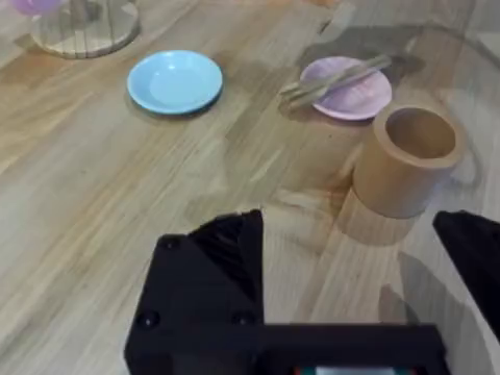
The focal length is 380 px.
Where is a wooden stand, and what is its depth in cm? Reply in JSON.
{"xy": [84, 25], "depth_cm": 36.4}
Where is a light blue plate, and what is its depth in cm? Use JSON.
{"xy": [175, 80], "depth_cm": 33.3}
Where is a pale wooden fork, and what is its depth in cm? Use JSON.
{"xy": [334, 77], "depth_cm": 32.4}
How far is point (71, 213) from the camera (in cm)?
25.6
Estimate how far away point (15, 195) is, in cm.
26.2
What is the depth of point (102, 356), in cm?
20.6
